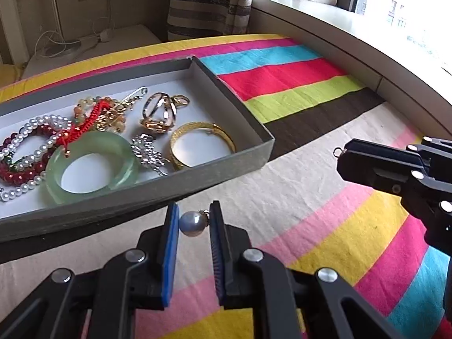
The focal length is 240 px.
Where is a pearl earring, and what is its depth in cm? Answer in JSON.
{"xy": [191, 223], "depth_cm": 12.0}
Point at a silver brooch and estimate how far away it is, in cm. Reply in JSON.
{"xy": [150, 153], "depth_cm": 20.0}
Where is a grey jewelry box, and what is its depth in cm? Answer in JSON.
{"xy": [116, 206], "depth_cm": 15.8}
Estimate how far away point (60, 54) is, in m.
0.752
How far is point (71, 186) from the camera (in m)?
0.182
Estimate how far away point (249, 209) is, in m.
0.177
